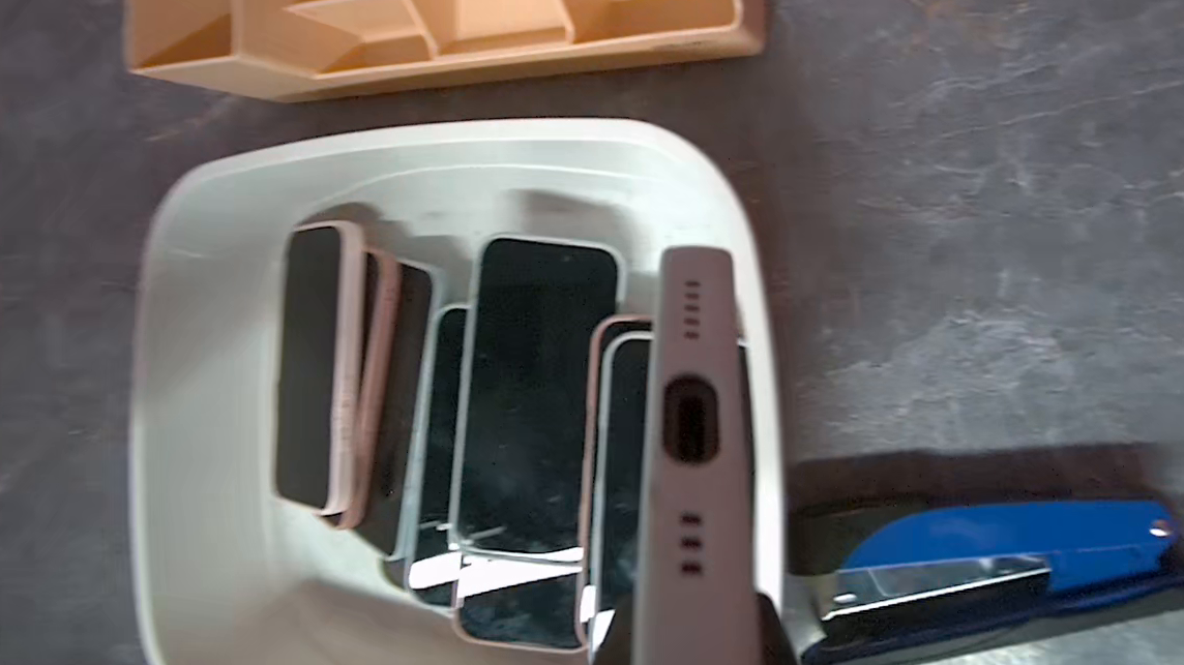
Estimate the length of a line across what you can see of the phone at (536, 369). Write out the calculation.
Actual size ≈ 14.6 cm
Opposite edges: (511, 554), (554, 241)
Size in the image = √((554 − 511)² + (554 − 241)²) = 316 px
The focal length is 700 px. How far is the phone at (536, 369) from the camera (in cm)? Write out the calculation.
Depth = focal length × actual size ÷ size in the image = 700 × 14.6 ÷ 316 = 32.3 cm
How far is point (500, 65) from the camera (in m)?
0.35
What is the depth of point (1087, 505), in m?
0.26
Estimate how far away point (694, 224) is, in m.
0.34
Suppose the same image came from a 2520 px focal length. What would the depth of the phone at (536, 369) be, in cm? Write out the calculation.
Depth = focal length × actual size ÷ size in the image = 2520 × 14.6 ÷ 316 = 116.4 cm
